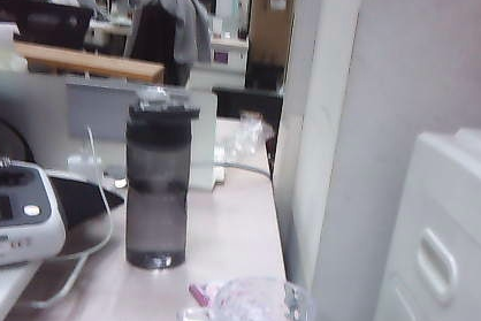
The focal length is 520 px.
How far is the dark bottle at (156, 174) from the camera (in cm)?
60.4
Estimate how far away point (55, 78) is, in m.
0.794
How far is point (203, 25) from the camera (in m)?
3.206
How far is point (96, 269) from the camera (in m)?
0.604
